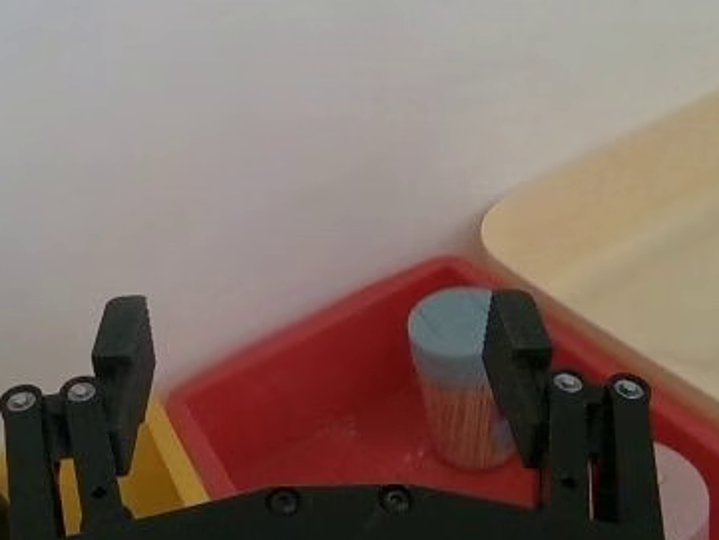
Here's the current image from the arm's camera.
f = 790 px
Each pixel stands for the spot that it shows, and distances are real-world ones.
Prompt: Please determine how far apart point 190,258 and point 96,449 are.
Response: 244 mm

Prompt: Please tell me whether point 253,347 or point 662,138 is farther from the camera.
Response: point 662,138

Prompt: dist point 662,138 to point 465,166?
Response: 158 mm

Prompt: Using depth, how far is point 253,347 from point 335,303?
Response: 52 mm

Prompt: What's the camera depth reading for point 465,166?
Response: 446 mm

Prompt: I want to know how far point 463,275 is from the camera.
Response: 435 mm

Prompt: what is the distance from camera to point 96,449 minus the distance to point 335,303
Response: -297 mm

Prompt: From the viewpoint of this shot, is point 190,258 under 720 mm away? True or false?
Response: true

